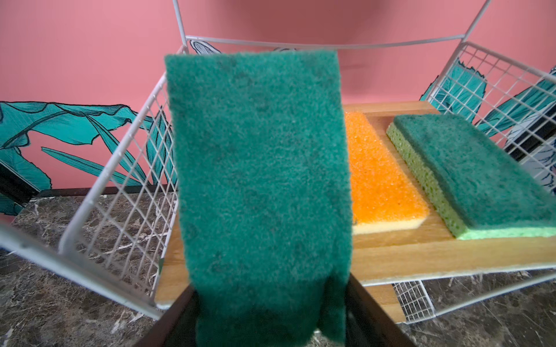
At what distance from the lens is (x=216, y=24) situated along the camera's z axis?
0.29 meters

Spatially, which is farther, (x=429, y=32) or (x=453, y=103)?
(x=453, y=103)

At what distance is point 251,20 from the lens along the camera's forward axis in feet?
0.95

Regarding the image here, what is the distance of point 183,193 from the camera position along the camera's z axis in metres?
0.07

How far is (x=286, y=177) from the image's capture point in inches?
3.00

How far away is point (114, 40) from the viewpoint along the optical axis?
0.29 m

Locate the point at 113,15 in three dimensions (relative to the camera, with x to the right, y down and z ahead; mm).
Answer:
(-219, -197, 269)

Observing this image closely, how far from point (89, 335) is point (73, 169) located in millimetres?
328

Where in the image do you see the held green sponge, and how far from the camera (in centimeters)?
(258, 168), 7.5 centimeters

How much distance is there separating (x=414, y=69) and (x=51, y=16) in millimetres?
573

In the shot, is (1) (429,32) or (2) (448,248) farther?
(1) (429,32)

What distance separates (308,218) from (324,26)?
12.65 inches

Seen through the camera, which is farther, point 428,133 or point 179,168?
point 428,133

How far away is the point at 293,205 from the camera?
0.252ft

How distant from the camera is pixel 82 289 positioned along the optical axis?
13.01 inches

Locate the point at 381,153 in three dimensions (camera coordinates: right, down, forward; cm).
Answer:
(9.0, -1.1, 16.1)

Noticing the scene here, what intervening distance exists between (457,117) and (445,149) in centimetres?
5.7

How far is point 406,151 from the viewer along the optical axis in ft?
0.60
